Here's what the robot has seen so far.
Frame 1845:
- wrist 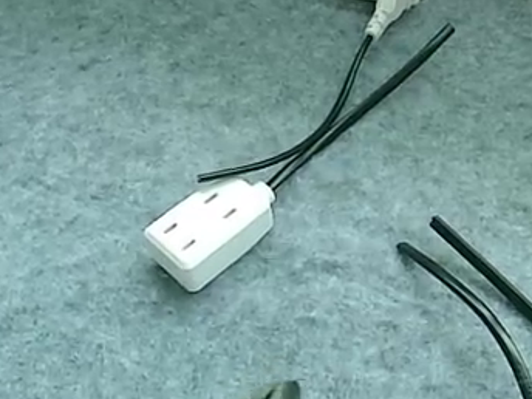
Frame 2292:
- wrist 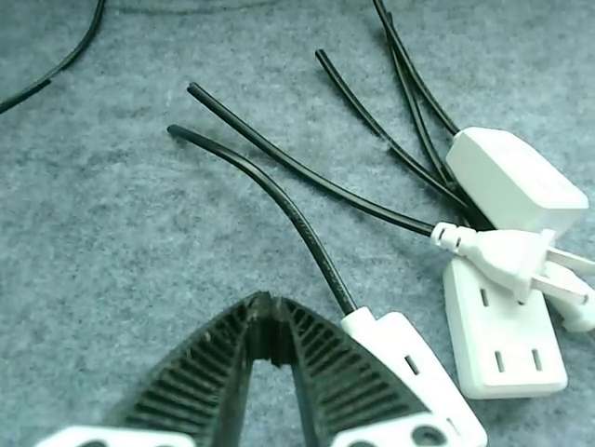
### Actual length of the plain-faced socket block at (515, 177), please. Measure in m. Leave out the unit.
0.060

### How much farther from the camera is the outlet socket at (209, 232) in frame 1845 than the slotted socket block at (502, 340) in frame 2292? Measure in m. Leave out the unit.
0.144

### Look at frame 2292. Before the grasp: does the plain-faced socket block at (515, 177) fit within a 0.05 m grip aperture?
Yes

